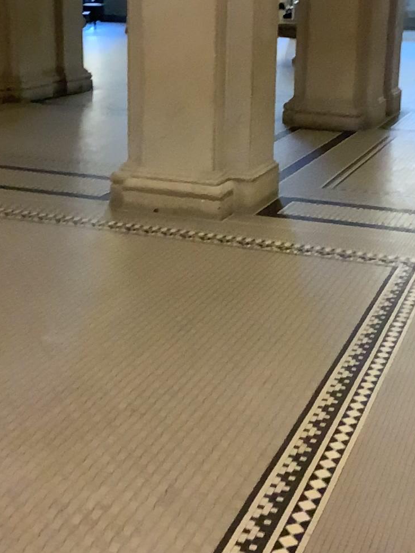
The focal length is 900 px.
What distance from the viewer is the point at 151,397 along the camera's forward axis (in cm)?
333

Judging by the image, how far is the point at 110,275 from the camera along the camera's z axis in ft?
15.1

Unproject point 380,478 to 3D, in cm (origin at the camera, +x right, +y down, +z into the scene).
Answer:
(54, 62, 282)

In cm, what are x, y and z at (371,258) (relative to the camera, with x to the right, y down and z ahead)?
(90, -10, 487)

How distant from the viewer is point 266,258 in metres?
4.91

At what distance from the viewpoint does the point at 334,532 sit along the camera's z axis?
255cm

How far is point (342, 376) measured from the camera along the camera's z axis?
3.52 meters

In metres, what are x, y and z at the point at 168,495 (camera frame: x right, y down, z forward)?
(-0.11, 0.64, 2.72)

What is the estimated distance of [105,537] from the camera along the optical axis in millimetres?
2512

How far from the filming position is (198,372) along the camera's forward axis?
354 centimetres

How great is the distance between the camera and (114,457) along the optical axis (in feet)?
9.59

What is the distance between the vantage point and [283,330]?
3.96m
